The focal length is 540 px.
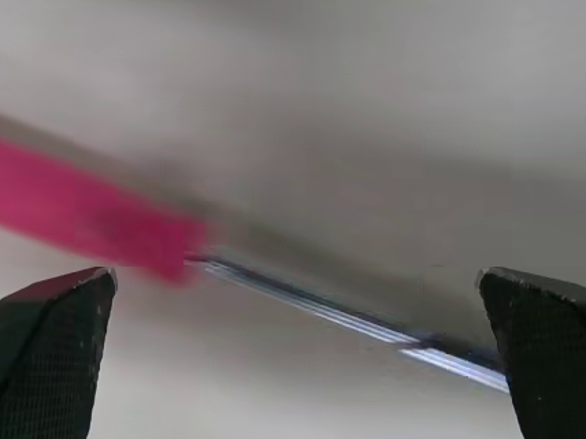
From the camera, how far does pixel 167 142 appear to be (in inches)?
5.26

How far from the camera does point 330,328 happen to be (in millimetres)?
127

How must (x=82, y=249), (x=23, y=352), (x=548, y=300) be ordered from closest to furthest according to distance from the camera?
(x=23, y=352)
(x=548, y=300)
(x=82, y=249)

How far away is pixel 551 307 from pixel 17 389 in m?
0.073

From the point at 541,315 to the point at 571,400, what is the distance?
0.043 ft

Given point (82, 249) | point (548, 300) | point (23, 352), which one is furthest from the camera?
point (82, 249)

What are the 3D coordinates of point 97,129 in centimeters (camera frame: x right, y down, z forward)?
(-4.9, -2.3, 13.3)

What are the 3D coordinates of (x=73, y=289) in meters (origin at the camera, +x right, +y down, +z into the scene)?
(-0.033, 0.010, 0.078)

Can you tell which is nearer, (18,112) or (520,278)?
(520,278)

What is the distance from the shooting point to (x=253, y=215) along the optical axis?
132mm

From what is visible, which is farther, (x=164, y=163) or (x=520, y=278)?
(x=164, y=163)

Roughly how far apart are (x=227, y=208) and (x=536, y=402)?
78mm

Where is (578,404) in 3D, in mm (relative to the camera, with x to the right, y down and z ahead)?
(38, 25, 74)

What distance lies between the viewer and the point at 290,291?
0.422ft

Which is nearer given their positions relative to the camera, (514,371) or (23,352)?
(23,352)

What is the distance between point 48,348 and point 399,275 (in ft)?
0.277

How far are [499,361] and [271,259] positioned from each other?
0.055 metres

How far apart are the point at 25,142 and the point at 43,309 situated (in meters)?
0.079

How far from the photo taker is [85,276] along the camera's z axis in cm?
8.7

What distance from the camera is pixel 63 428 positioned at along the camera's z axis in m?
0.072

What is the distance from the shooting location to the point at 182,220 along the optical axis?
129 millimetres

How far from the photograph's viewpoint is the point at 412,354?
123 mm

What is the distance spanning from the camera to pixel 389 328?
0.414ft
